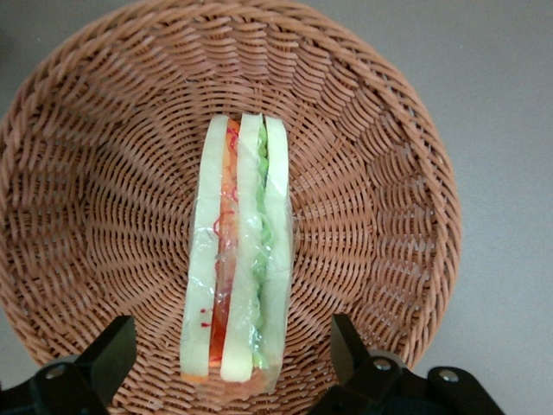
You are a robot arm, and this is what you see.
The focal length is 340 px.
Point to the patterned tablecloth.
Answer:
I don't see any patterned tablecloth in this image.
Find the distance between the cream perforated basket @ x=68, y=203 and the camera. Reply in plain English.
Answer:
I don't see any cream perforated basket in this image.
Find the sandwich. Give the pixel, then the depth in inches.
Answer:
x=238, y=260, 6.1 in
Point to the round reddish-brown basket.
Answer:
x=104, y=173
